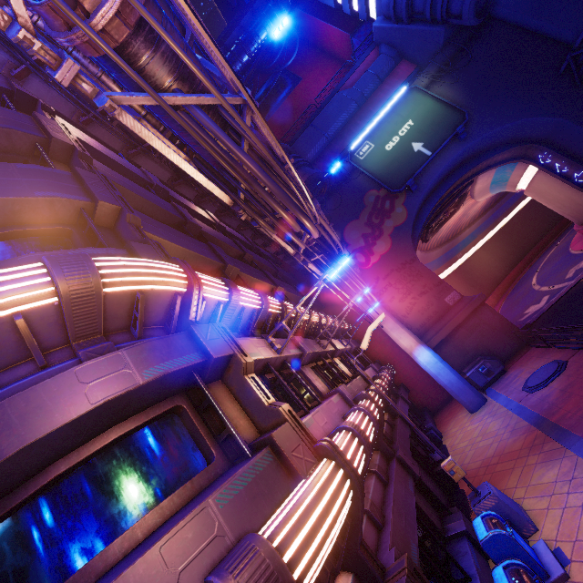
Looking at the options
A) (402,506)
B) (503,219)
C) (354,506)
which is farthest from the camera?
(503,219)

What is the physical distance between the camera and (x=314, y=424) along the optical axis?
20.7 feet

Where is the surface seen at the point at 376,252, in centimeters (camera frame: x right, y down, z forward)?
(670, -305, 2294)

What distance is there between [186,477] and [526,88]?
99.4 ft

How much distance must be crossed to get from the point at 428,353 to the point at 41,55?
741 inches

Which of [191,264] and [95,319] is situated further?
[191,264]

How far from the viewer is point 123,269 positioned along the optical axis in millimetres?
4883

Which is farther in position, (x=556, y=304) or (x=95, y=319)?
(x=556, y=304)

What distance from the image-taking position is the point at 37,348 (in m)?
4.07

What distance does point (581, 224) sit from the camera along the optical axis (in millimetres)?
29547

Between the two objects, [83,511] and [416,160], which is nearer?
[83,511]

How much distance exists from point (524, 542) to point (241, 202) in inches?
407

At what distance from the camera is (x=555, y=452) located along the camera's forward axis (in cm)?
862

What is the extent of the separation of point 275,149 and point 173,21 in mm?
3572

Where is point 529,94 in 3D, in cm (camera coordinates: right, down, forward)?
(1702, -1409, 2083)

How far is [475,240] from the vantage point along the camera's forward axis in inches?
2076

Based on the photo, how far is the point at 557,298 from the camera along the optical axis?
21.4 metres

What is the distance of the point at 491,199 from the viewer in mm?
50969

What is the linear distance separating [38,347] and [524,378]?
1865 centimetres

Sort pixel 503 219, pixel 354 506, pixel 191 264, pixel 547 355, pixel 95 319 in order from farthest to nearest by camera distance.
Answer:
pixel 503 219
pixel 547 355
pixel 191 264
pixel 95 319
pixel 354 506

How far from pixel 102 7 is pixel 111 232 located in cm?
421

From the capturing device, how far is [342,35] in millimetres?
34875

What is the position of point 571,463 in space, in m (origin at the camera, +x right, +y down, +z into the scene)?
(7.50, 4.60, 7.81)
